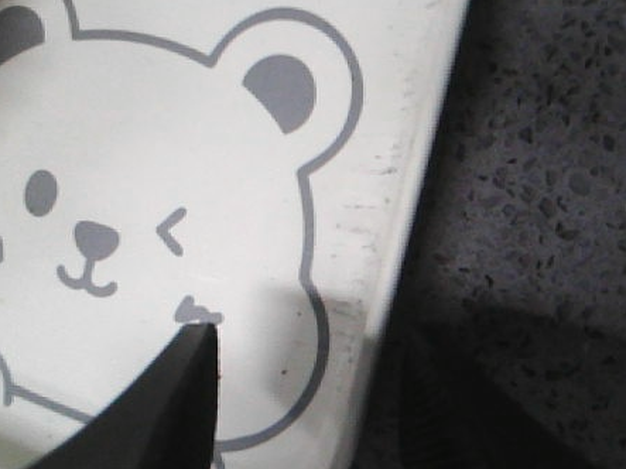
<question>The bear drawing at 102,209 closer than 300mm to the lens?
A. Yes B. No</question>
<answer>A</answer>
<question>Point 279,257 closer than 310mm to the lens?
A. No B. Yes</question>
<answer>B</answer>
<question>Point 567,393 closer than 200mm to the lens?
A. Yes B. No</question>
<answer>A</answer>
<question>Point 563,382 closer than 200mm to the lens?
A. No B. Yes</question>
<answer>B</answer>
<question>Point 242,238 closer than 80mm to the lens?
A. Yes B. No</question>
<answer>B</answer>
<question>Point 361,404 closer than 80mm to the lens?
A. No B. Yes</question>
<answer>A</answer>
